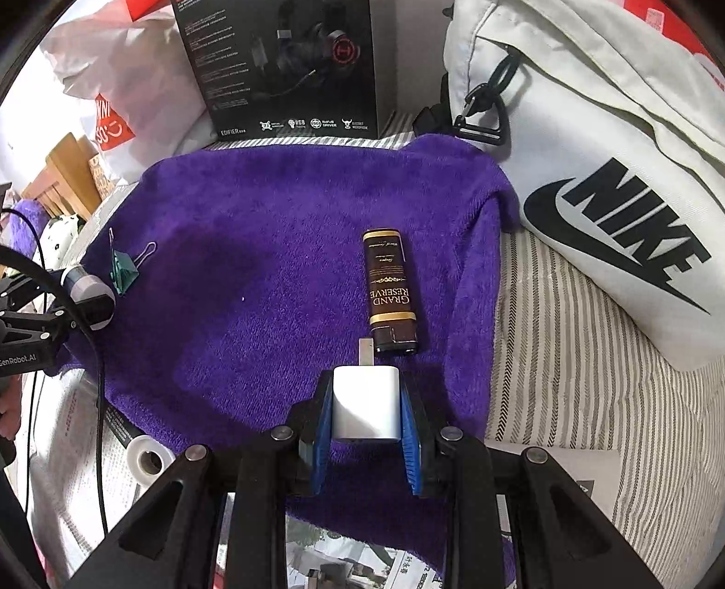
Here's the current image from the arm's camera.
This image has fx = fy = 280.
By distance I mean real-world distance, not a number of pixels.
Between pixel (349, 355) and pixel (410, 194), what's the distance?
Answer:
11.3 centimetres
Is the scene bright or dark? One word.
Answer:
Bright
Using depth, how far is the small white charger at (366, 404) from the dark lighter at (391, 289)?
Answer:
6.5 centimetres
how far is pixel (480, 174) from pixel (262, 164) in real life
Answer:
16.5 centimetres
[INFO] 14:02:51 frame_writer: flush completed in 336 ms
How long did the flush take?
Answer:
The flush took 336 ms.
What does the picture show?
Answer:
A gripper holds a small white block-shaped item over a purple cloth, with a dark brown item, a binder clip, a white bag and a black box around it.
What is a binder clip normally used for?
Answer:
Holding papers together
